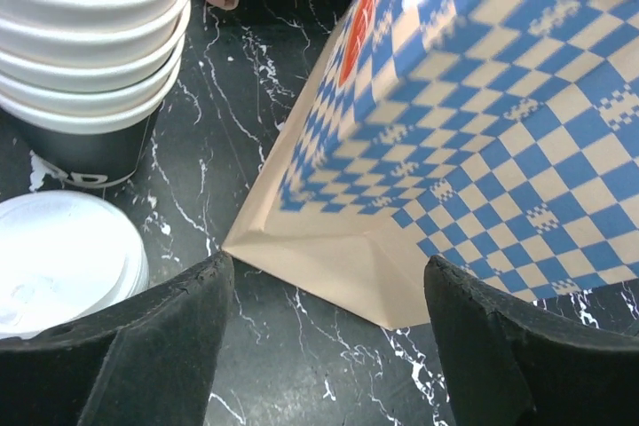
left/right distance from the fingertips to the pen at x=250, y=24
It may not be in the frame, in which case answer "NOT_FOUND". NOT_FOUND
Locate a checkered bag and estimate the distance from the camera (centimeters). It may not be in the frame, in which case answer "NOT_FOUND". x=515, y=133, 15.8 centimeters
